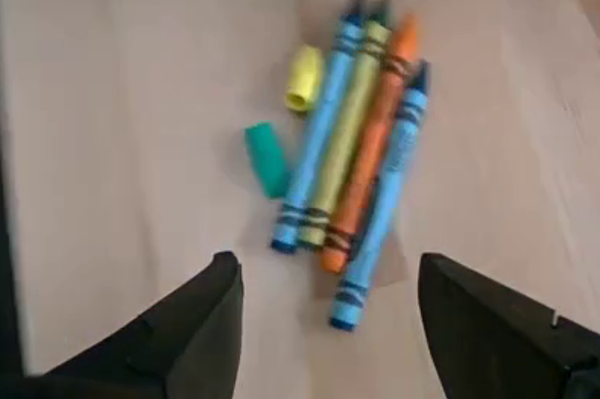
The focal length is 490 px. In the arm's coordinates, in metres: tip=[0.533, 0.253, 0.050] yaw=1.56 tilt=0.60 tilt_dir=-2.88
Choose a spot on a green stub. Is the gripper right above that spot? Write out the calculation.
Green stub: pixel (269, 158)
Spot straight below the gripper: (352, 279)
Error right in the image ≈ -0.026 m
Error up in the image ≈ 0.040 m
Image right, in the arm's axes = (cos(yaw), sin(yaw)) = (cos(1.56), sin(1.56)) = (0.011, 1.000)
Image up, in the arm's axes = (-sin(yaw), cos(yaw)) = (-1.000, 0.011)
Move = error right × image right + error up × image up = -0.026 × (0.011, 1.000) + 0.040 × (-1.000, 0.011) = (-0.040, -0.026) m
Target = tip + move = (0.533, 0.253) + (-0.040, -0.026) = (0.493, 0.227) m
Length of the move = √((-0.040)² + (-0.026)²) = 0.048 m
Lined up (within 0.02 m)? 0.048 ≥ 0.02, so no
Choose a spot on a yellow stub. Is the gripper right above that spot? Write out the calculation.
Yellow stub: pixel (306, 78)
Spot straight below the gripper: (352, 279)
Error right in the image ≈ -0.014 m
Error up in the image ≈ 0.066 m
Image right, in the arm's axes = (cos(yaw), sin(yaw)) = (cos(1.56), sin(1.56)) = (0.011, 1.000)
Image up, in the arm's axes = (-sin(yaw), cos(yaw)) = (-1.000, 0.011)
Move = error right × image right + error up × image up = -0.014 × (0.011, 1.000) + 0.066 × (-1.000, 0.011) = (-0.066, -0.013) m
Target = tip + move = (0.533, 0.253) + (-0.066, -0.013) = (0.467, 0.240) m
Length of the move = √((-0.066)² + (-0.013)²) = 0.067 m
Lined up (within 0.02 m)? 0.067 ≥ 0.02, so no
